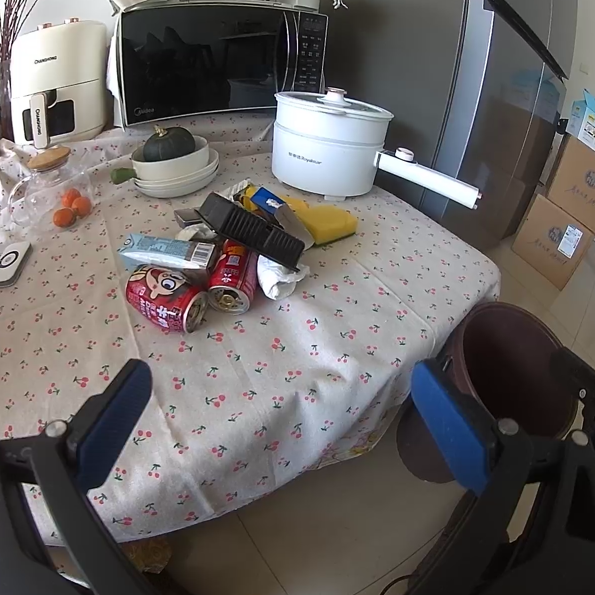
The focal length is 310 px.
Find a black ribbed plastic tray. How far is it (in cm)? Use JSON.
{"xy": [251, 228], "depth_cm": 30.5}
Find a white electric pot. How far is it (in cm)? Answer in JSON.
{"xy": [329, 145], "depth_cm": 49.4}
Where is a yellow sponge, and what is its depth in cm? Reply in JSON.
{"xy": [326, 218], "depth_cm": 44.9}
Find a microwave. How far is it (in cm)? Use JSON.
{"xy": [219, 60], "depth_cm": 50.4}
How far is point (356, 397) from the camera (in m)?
0.274
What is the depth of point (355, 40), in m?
0.666
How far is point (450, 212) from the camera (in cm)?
65.8
